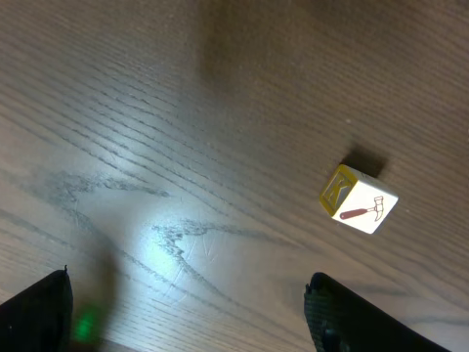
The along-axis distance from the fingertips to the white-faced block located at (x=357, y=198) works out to 0.100 m.
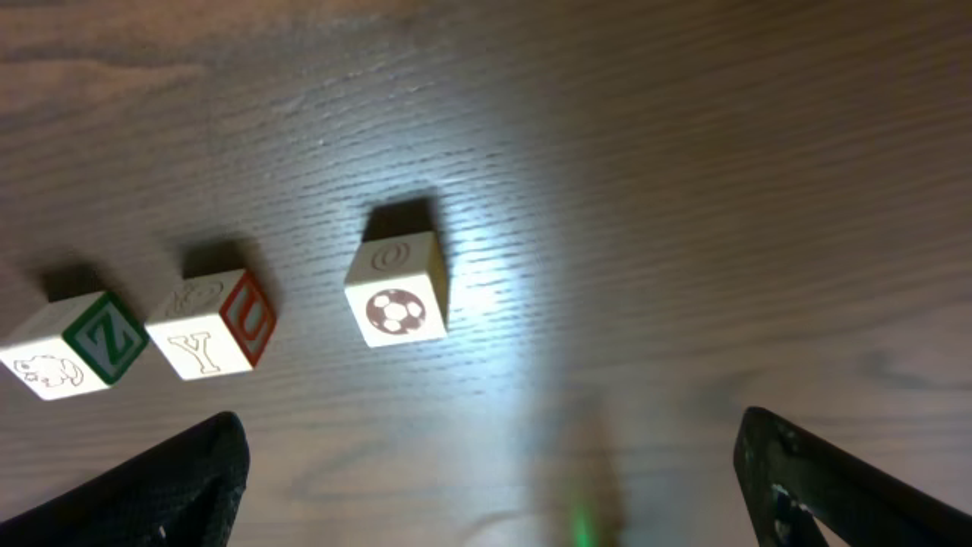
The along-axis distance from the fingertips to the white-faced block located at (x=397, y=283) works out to 0.079 m.
